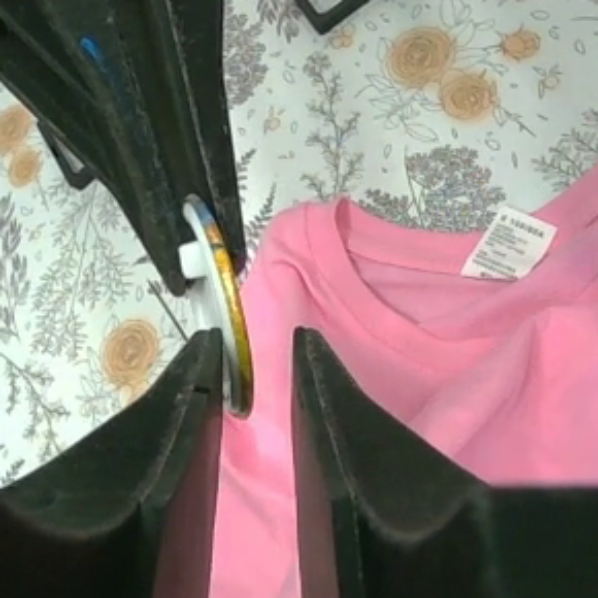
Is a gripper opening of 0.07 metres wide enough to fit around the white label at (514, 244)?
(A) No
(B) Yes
(B)
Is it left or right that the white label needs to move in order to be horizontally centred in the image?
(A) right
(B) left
(B)
